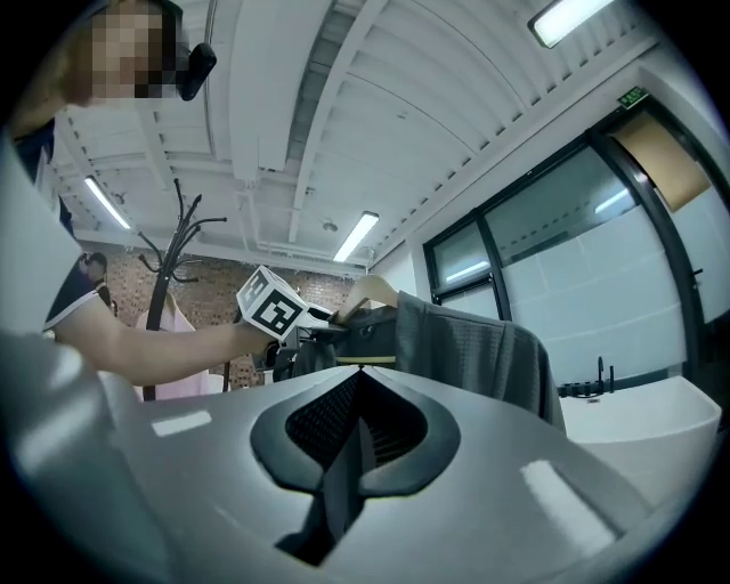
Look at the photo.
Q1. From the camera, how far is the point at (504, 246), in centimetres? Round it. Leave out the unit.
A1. 155

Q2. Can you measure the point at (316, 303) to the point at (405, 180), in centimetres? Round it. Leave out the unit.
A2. 238

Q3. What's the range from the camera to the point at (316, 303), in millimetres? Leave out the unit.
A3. 3005

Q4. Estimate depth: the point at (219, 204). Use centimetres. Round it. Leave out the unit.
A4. 189

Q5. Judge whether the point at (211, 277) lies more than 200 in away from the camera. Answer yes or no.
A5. No.

